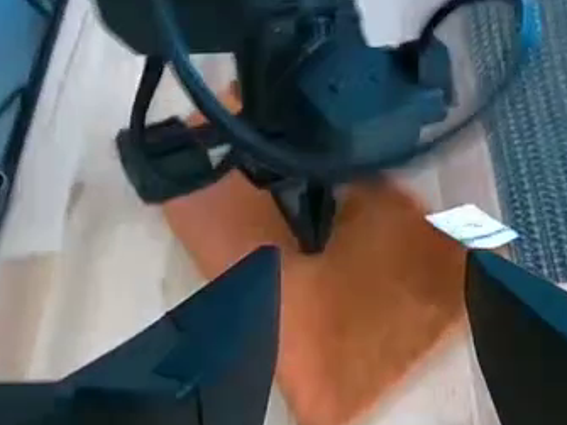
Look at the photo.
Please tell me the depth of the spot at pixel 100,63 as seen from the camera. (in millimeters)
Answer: 472 millimeters.
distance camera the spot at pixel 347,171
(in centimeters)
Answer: 22.6 centimeters.
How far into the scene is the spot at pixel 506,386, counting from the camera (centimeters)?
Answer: 8.5 centimeters.
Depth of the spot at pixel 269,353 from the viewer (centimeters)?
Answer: 9.4 centimeters.
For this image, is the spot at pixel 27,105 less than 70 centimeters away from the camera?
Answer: Yes.
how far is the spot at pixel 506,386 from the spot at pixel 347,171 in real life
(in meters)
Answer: 0.147 meters.
